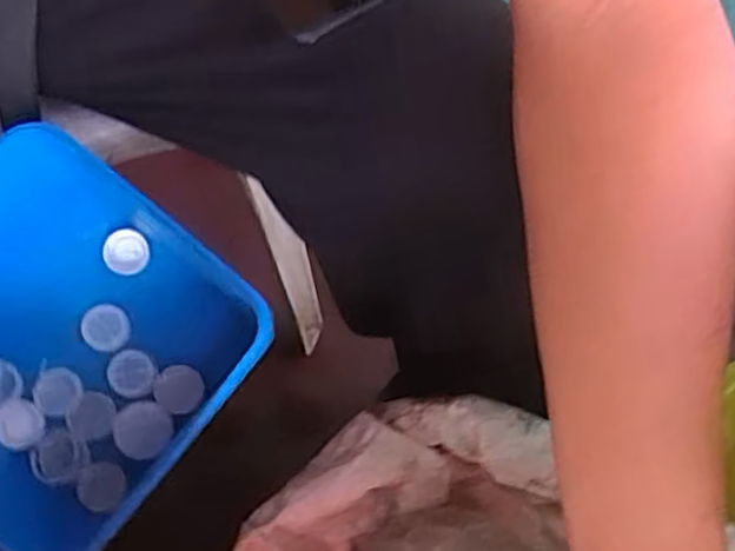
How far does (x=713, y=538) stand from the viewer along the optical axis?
0.278 metres

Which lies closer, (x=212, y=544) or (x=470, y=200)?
(x=470, y=200)

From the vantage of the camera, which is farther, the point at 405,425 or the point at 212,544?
the point at 212,544

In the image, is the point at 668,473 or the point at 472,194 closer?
the point at 668,473

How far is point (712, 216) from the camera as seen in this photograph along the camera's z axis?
282 mm

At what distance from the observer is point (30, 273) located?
1.741 feet

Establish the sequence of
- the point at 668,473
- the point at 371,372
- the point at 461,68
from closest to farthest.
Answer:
the point at 668,473, the point at 461,68, the point at 371,372

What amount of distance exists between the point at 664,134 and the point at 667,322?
0.227 feet

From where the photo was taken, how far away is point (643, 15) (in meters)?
0.277

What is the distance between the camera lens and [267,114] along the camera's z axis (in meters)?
0.467

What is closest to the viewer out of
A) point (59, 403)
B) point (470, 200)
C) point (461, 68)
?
point (461, 68)

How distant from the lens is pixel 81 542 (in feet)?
1.630

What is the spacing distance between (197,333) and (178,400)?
0.153 ft

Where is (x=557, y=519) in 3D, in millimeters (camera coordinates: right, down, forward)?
(108, 139, 436)

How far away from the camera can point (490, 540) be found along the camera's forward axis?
17.72 inches

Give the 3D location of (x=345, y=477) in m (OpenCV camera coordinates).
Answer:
(-0.013, 0.119, 0.454)

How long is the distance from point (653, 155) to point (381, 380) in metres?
0.626

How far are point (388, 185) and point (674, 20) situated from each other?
0.220 metres

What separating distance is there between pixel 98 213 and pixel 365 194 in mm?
195

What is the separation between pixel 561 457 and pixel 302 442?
0.580m

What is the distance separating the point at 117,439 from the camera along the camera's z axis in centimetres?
51.4

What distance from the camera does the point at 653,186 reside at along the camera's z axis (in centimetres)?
28.4

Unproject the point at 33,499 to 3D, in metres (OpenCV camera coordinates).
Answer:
(-0.217, 0.146, 0.499)
